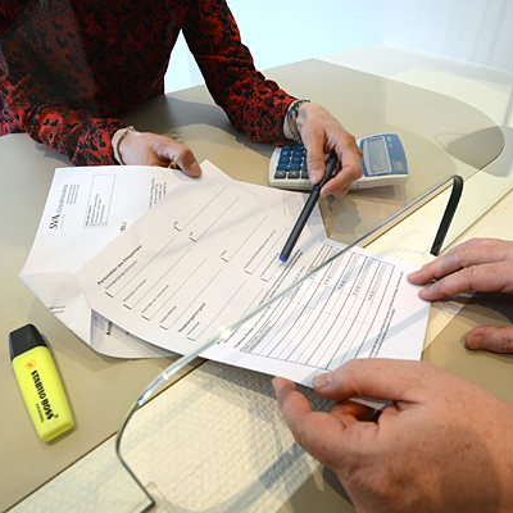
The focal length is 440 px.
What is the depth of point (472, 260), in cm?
42.4
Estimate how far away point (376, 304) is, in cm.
42.0
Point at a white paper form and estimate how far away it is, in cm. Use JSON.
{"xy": [248, 272], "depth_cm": 35.9}
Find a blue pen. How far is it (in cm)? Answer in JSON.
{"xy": [309, 207], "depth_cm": 43.1}
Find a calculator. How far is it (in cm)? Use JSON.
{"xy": [372, 163], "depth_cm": 50.4}
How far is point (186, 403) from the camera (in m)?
0.35
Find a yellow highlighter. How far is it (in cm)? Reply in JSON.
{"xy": [40, 384], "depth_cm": 32.1}
